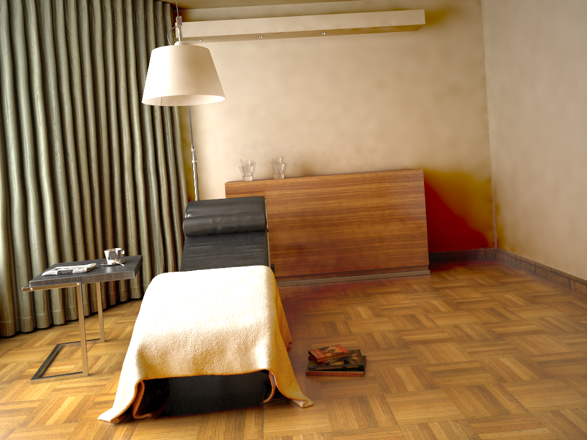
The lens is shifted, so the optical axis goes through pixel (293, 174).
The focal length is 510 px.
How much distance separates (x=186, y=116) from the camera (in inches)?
181

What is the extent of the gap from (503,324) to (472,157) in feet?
6.91

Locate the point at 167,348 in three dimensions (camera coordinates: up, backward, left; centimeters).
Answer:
(-72, -210, 52)

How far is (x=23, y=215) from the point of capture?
3.47m

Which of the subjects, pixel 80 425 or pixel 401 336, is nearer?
pixel 80 425

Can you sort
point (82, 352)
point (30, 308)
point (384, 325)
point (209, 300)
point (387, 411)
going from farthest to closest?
point (30, 308), point (384, 325), point (82, 352), point (209, 300), point (387, 411)

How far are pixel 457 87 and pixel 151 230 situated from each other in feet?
9.95

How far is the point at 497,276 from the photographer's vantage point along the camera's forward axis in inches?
161

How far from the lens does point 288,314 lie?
345 centimetres

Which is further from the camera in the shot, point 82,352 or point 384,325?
point 384,325

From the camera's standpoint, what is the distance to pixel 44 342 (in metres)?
3.20

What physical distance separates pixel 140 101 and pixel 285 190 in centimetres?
140

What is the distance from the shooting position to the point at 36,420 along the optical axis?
2182 mm

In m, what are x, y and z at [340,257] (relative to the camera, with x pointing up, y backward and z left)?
(-0.70, -4.25, -0.40)

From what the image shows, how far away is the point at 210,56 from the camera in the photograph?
9.01 feet

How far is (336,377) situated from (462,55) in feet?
11.1

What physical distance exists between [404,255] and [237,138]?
1.80 meters

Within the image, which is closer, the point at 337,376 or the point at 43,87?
the point at 337,376

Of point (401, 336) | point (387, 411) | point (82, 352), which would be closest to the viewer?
point (387, 411)

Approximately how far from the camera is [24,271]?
342 centimetres

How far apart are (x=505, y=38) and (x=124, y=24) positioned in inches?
125

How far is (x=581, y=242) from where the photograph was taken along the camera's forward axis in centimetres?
346

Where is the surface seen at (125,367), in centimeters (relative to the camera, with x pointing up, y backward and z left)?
(-81, -212, 70)
